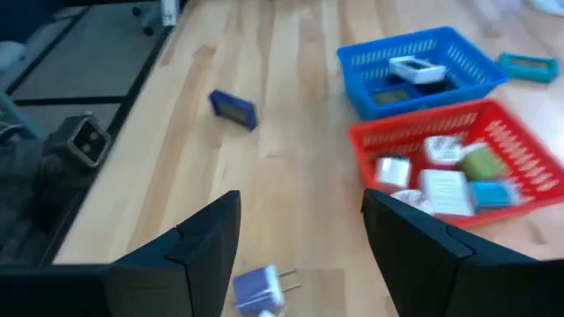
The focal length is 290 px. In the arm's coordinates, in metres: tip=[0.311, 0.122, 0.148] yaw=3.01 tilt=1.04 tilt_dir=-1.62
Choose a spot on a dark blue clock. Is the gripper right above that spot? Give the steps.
Dark blue clock: pixel (233, 108)
Going straight down, the gripper lands at: (322, 304)
Gap right in the picture ≈ -0.086 m
Gap up in the picture ≈ 0.209 m
Picture right, in the arm's axes = (cos(yaw), sin(yaw)) = (cos(3.01), sin(3.01)) = (-0.991, 0.131)
Picture up, in the arm's axes = (-sin(yaw), cos(yaw)) = (-0.131, -0.991)
Move = gap right × picture right + gap up × picture up = -0.086 × (-0.991, 0.131) + 0.209 × (-0.131, -0.991) = (0.058, -0.218) m
Target = tip + move = (0.311, 0.122) + (0.058, -0.218) = (0.369, -0.096) m
Distance to move = √(0.058² + (-0.218)²) = 0.226 m
Lined up (within 0.02 m)? 0.226 ≥ 0.02, so no
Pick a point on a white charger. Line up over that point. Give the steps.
White charger: pixel (419, 71)
Going straight down, the gripper lands at: (322, 304)
Gap right in the picture ≈ 0.130 m
Gap up in the picture ≈ 0.222 m
Picture right, in the arm's axes = (cos(yaw), sin(yaw)) = (cos(3.01), sin(3.01)) = (-0.991, 0.131)
Picture up, in the arm's axes = (-sin(yaw), cos(yaw)) = (-0.131, -0.991)
Move = gap right × picture right + gap up × picture up = 0.130 × (-0.991, 0.131) + 0.222 × (-0.131, -0.991) = (-0.158, -0.203) m
Target = tip + move = (0.311, 0.122) + (-0.158, -0.203) = (0.153, -0.081) m
Distance to move = √((-0.158)² + (-0.203)²) = 0.257 m
Lined up to begin with (within 0.02 m)? 0.257 ≥ 0.02, so no
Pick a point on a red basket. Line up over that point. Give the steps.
Red basket: pixel (477, 120)
Going straight down, the gripper lands at: (322, 304)
Gap right in the picture ≈ 0.173 m
Gap up in the picture ≈ 0.159 m
Picture right, in the arm's axes = (cos(yaw), sin(yaw)) = (cos(3.01), sin(3.01)) = (-0.991, 0.131)
Picture up, in the arm's axes = (-sin(yaw), cos(yaw)) = (-0.131, -0.991)
Move = gap right × picture right + gap up × picture up = 0.173 × (-0.991, 0.131) + 0.159 × (-0.131, -0.991) = (-0.192, -0.135) m
Target = tip + move = (0.311, 0.122) + (-0.192, -0.135) = (0.119, -0.013) m
Distance to move = √((-0.192)² + (-0.135)²) = 0.235 m
Lined up to begin with (within 0.02 m)? 0.235 ≥ 0.02, so no
